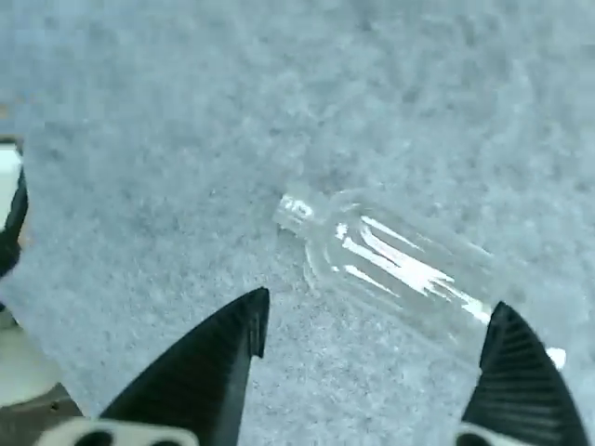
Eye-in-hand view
Input: From the point at (550, 258), how far is the point at (318, 56) (centimeters)? A rough figure will do. Leave out the unit.
Output: 12
Input: What depth does the camera see the point at (318, 56) at (centimeters)? A rough figure will do. Leave out the unit.
Output: 16
Input: Less than 9.1 centimeters between the lens and the point at (469, 169)?
Output: No.
Input: Any idea how far the point at (469, 169) is from the point at (268, 359) (centimeters)? A rough figure will do. Leave out the unit.
Output: 13
Input: Length of the straight line joining the point at (364, 131) and the point at (503, 159) (centimeters)? A rough figure will do. Leave out the unit.
Output: 5
Input: What's the depth of the point at (300, 228) in this frame (centimeters)? A rough figure will do. Leave out the unit.
Output: 19
Input: Which is farther out, the point at (364, 131) or the point at (268, 359)?
Output: point at (268, 359)
Input: what depth is the point at (550, 258) at
I need it in centimeters. A rough figure will do. Leave out the unit.
Output: 17
